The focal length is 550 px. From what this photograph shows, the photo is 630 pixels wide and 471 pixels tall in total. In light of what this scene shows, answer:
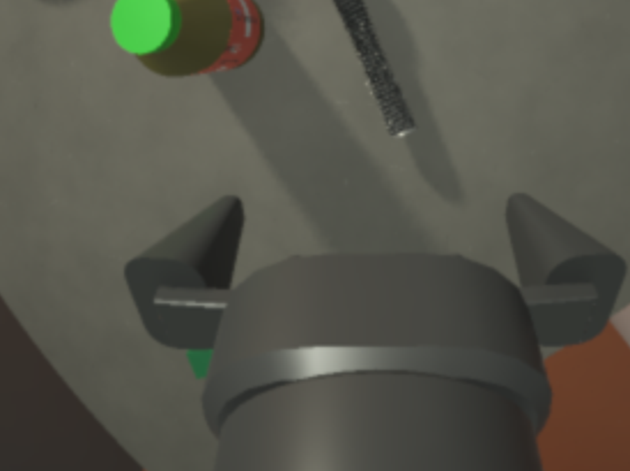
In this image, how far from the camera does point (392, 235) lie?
1.251ft

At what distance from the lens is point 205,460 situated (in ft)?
1.566

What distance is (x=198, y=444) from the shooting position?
471 millimetres

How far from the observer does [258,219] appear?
0.390 m

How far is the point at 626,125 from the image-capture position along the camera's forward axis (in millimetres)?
334

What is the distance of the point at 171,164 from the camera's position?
384 mm
